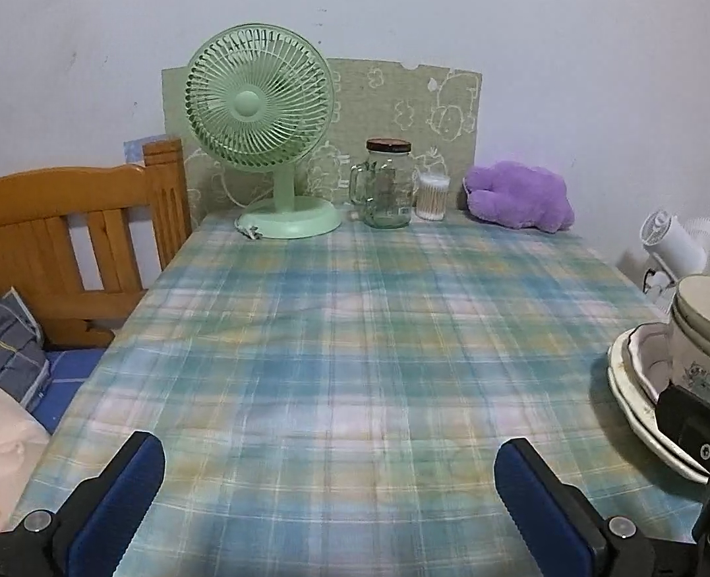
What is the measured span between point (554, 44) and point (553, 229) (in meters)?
0.380

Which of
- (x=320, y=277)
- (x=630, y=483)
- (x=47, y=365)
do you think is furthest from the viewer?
(x=47, y=365)

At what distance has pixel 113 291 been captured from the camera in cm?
79.1

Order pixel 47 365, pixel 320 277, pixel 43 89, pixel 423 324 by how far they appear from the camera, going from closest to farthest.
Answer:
pixel 423 324 < pixel 320 277 < pixel 43 89 < pixel 47 365

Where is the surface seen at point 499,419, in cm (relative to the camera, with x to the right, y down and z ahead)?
(11.6, 10.2, 29.5)

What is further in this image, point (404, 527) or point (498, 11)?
point (498, 11)

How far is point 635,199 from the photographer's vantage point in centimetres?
78.5

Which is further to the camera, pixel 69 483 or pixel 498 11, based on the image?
pixel 498 11

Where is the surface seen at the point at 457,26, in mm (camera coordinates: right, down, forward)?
(193, -483, 615)

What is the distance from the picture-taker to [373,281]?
49.1 centimetres

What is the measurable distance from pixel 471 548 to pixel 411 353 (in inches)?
7.71

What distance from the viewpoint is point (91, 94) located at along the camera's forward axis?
1.998ft

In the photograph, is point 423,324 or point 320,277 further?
point 320,277

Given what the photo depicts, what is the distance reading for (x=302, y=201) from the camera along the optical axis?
0.695 m

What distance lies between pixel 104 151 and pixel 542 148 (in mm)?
881

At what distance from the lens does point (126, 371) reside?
1.047 ft

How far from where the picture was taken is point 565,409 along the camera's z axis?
30.5 centimetres

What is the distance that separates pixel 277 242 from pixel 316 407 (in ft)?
1.107

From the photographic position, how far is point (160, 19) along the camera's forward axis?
0.563m

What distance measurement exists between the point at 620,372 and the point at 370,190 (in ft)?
1.506

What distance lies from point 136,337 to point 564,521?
0.397 metres

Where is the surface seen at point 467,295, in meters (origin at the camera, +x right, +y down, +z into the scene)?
(0.135, 0.007, 0.474)

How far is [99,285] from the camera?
0.793 meters
